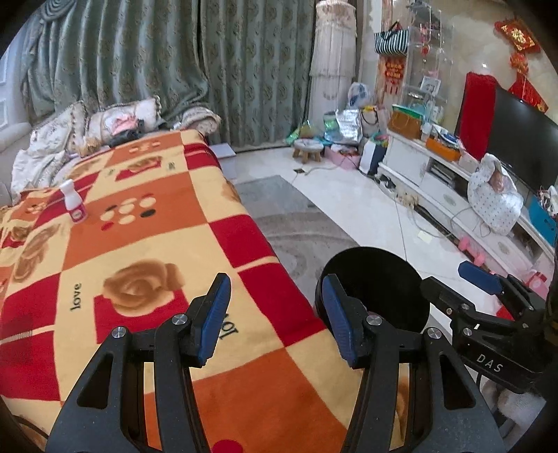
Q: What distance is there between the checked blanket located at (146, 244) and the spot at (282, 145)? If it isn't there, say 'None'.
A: 2140 mm.
